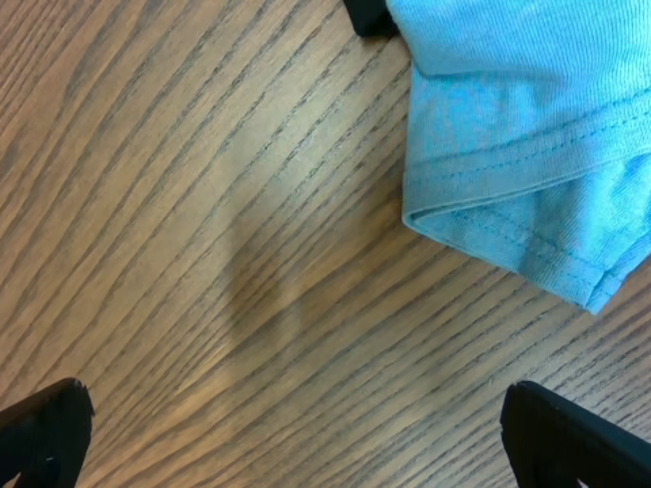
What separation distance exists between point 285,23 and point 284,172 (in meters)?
0.051

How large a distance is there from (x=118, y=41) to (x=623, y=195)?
0.588 ft

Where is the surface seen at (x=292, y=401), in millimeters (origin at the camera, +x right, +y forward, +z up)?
(-14, 177, -64)

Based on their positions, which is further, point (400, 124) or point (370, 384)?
point (370, 384)

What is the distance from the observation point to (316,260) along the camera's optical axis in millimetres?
165

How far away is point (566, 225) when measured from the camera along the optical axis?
14.5 centimetres

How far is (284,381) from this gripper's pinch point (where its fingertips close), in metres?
0.084

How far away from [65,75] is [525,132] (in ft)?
0.541

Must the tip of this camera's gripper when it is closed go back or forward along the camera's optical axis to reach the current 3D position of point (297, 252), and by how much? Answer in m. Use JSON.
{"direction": "forward", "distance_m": 0.070}

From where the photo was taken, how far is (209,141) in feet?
0.525

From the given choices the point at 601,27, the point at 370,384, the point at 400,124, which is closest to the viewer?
the point at 601,27

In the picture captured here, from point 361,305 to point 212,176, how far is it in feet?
0.242

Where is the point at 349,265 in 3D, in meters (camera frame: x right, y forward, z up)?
(0.008, 0.164, -0.008)

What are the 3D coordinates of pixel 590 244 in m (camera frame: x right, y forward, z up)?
(0.084, 0.145, 0.000)

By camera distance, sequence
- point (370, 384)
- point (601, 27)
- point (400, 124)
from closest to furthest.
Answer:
point (601, 27) < point (400, 124) < point (370, 384)

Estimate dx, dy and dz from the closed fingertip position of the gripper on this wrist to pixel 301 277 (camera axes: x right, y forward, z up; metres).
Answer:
(-0.003, 0.072, 0.022)

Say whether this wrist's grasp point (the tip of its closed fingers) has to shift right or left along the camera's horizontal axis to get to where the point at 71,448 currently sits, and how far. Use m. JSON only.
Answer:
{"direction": "left", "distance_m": 0.044}

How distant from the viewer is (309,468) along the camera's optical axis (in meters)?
0.183

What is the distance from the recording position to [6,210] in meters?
0.174

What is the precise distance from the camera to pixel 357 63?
15.0cm

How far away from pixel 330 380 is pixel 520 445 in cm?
9.1

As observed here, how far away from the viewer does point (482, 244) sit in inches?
6.01

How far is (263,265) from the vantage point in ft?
0.549

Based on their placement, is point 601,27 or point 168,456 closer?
point 601,27

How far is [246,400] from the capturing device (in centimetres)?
17.9

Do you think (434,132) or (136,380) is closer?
(434,132)

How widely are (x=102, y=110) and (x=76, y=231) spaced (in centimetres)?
5.0
